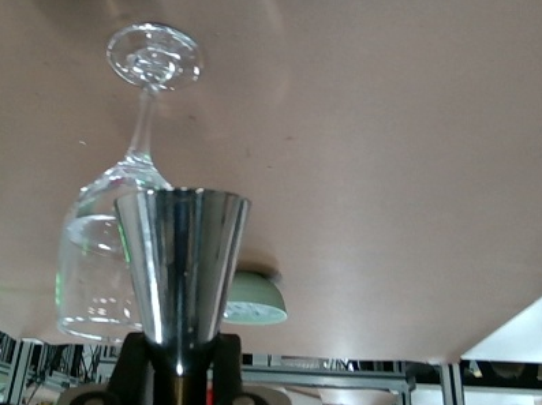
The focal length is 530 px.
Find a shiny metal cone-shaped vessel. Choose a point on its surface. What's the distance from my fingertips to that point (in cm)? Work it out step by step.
Where the fingertips would meet: pixel (181, 385), depth ≈ 16.4 cm
Shiny metal cone-shaped vessel: pixel (180, 233), depth ≈ 14.0 cm
Ahead = object depth - fingertip depth = 14.0 - 16.4 = -2.4 cm
Right of the fingertips ≈ 0.1 cm
Down from the fingertips ≈ -5.0 cm
Straight-line distance = sqrt(ahead^2 + right^2 + down^2) = sqrt((-2.4)^2 + 0.1^2 + (-5.0)^2) = 5.5 cm
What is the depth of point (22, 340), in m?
1.52
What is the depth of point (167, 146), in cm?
49.3
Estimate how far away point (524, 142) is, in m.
0.44
